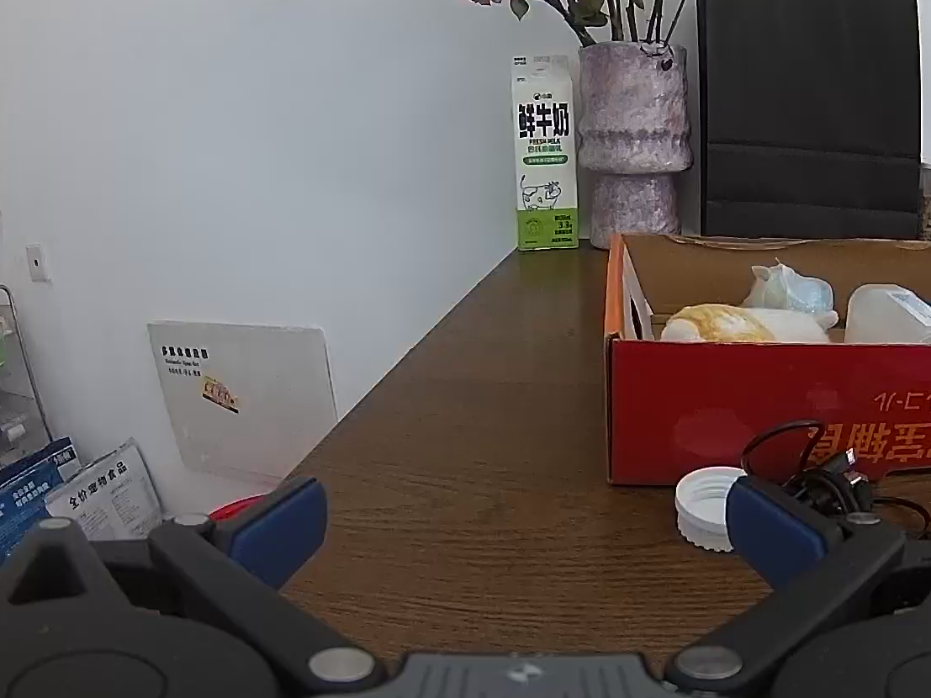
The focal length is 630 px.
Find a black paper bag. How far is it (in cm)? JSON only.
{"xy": [811, 109], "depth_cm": 63.2}
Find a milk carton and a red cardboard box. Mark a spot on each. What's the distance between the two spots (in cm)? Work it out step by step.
Milk carton: pixel (546, 155), depth ≈ 73.3 cm
Red cardboard box: pixel (870, 404), depth ≈ 24.7 cm
Gap across the image ≈ 27.0 cm
Depth gap = 73.3 - 24.7 = 48.6 cm
Total distance = √(gap across the image² + depth gap²) = √(27.0² + 48.6²) = 55.6 cm
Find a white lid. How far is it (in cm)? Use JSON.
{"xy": [706, 509], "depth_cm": 23.7}
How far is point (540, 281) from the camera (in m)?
0.635
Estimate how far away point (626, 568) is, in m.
0.233
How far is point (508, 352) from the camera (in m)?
0.460
